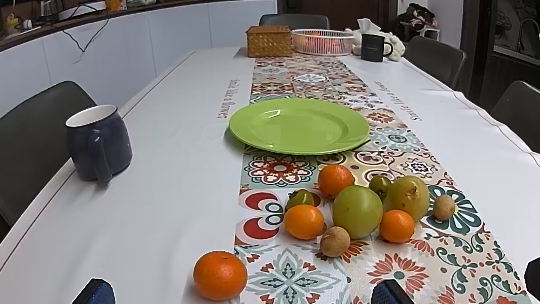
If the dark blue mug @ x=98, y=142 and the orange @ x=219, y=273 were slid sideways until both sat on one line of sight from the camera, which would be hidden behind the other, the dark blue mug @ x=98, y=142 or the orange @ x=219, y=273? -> The dark blue mug
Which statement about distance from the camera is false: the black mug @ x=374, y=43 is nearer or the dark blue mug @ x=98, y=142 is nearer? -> The black mug is nearer
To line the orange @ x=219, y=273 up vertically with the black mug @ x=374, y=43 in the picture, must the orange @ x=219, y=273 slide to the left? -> No
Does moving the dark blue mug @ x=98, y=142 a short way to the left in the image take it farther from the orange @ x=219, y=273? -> Yes
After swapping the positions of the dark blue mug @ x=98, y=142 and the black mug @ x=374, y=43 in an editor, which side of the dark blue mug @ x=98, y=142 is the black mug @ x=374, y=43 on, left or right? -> Left
